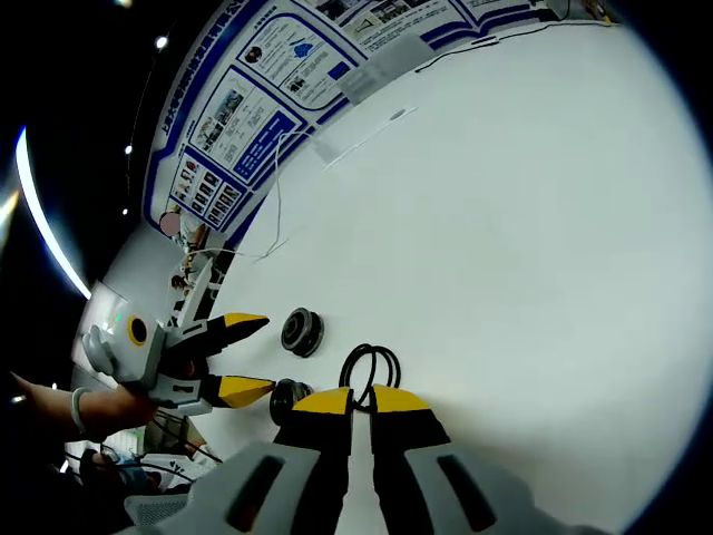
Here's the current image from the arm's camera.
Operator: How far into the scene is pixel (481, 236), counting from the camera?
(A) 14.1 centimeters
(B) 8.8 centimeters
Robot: A
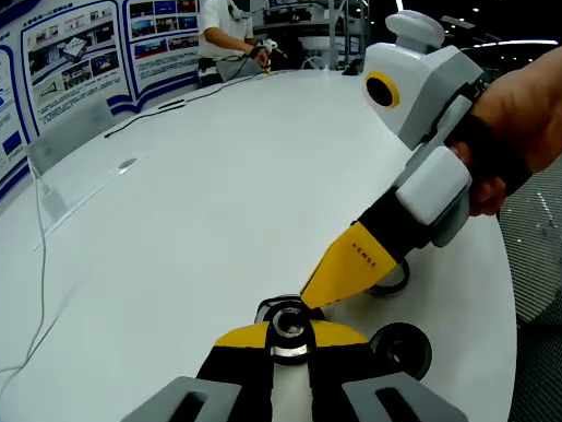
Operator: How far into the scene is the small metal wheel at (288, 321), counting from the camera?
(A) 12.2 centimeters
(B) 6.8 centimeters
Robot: A
